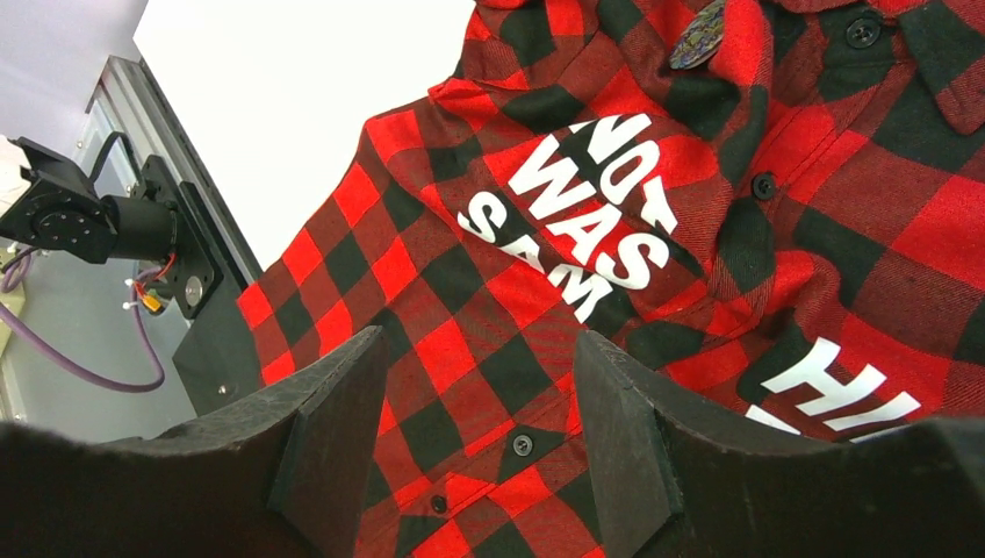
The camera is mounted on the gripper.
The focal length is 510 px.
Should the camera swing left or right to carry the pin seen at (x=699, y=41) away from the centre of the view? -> Left.
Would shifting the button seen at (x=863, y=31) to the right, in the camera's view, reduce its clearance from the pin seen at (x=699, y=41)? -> No.
